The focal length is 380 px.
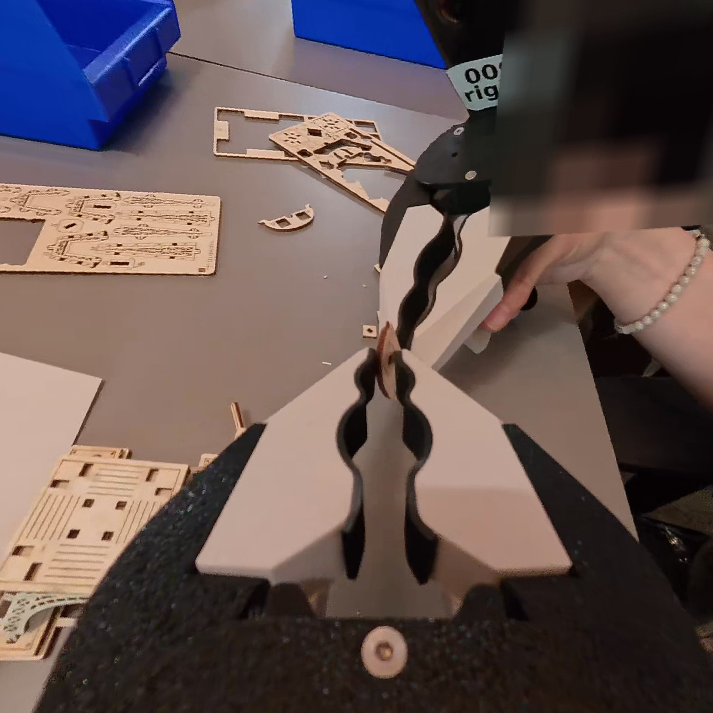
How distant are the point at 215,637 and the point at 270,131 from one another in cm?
45.0

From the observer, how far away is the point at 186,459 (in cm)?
19.3

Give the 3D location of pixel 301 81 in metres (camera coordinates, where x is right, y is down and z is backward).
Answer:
(-0.063, -0.328, -0.502)

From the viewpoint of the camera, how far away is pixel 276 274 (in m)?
0.284

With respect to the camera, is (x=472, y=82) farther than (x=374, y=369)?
Yes

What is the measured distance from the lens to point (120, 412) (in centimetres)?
20.5

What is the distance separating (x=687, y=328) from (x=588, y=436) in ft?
0.315

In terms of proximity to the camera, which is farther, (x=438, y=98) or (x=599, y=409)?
(x=438, y=98)

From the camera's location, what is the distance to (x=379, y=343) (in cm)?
14.8

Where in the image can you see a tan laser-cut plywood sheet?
(83, 228)

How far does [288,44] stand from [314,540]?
2.251 feet

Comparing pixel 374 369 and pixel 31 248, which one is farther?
pixel 31 248

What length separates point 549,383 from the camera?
9.74 inches

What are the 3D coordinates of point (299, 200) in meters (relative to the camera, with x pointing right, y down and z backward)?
(-0.047, -0.130, -0.343)

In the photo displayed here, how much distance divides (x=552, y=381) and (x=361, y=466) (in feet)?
0.483

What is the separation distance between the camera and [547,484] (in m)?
0.074

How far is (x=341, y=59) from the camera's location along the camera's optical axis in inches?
22.49

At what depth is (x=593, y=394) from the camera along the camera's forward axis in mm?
244
